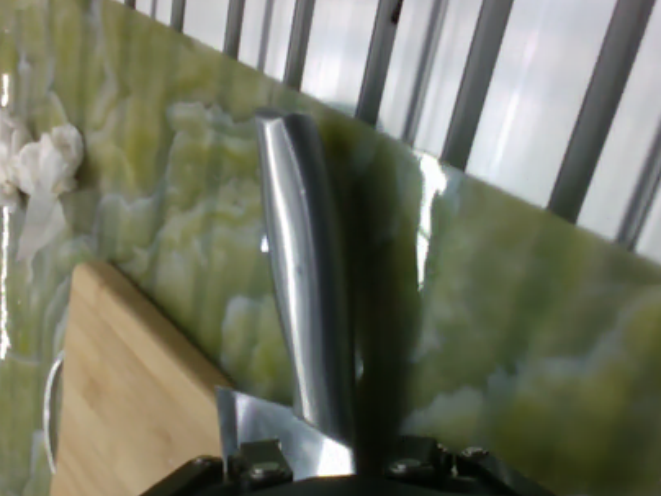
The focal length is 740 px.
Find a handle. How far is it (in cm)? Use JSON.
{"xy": [303, 220], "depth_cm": 24.8}
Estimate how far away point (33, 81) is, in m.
0.43
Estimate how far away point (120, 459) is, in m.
0.39
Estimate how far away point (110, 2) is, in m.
0.36
